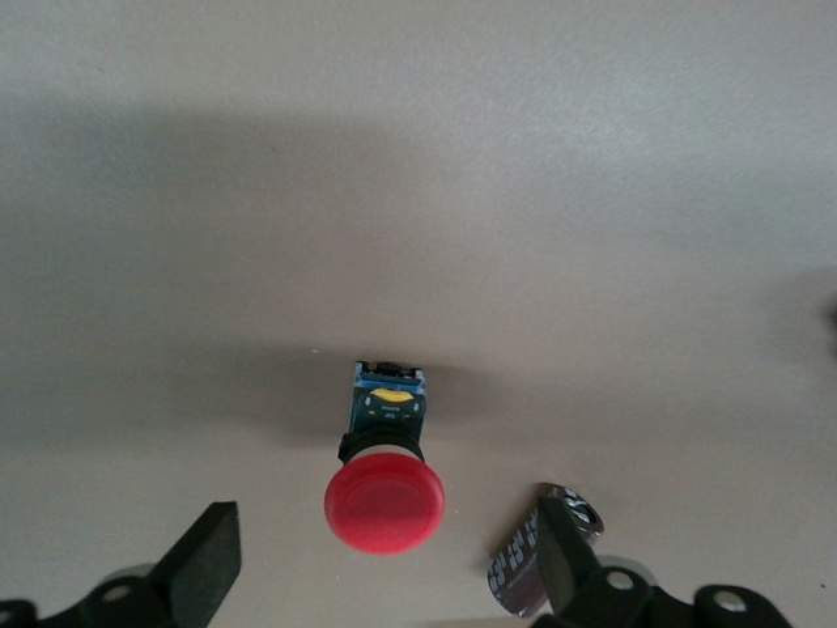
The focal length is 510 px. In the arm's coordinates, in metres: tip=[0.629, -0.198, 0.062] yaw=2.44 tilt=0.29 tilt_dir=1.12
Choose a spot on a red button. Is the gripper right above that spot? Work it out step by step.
Red button: at (382, 503)
Where the gripper would land: (390, 511)
Error right in the picture ~ -0.002 m
Error up in the picture ~ 0.010 m
Picture right, in the arm's axes = (cos(yaw), sin(yaw)) = (cos(2.44), sin(2.44)) = (-0.764, 0.645)
Picture up, in the arm's axes = (-sin(yaw), cos(yaw)) = (-0.645, -0.764)
Move = error right * picture right + error up * picture up = -0.002 * (-0.764, 0.645) + 0.010 * (-0.645, -0.764) = (-0.005, -0.009) m
Goal = tip + move = (0.629, -0.198) + (-0.005, -0.009) = (0.624, -0.207) m
Distance to move = sqrt((-0.005)**2 + (-0.009)**2) = 0.010 m
Lined up (within 0.02 m)? 0.010 < 0.02, so yes
